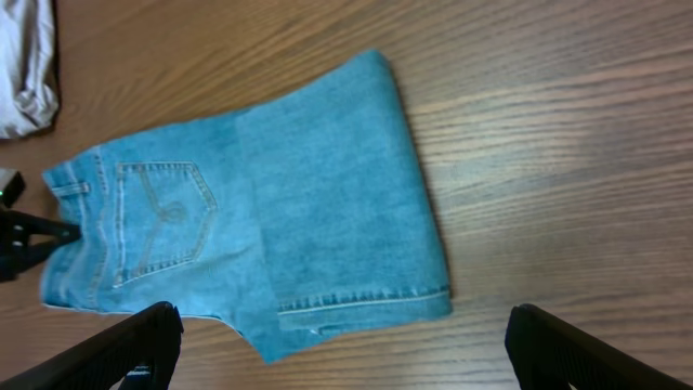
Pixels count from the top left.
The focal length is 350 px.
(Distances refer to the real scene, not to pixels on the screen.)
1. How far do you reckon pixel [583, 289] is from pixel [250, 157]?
Approximately 300 millimetres.
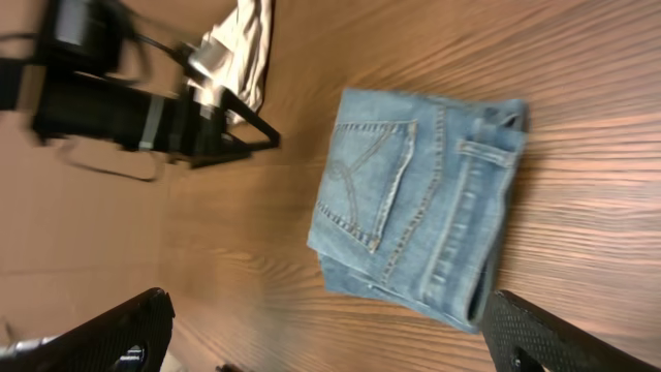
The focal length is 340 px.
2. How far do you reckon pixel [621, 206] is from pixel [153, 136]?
Approximately 397 millimetres.
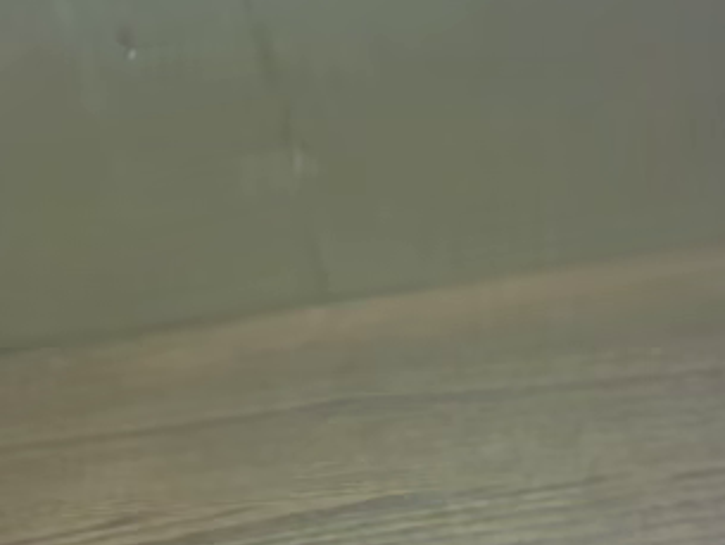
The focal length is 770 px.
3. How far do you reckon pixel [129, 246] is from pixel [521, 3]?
Approximately 362 millimetres.
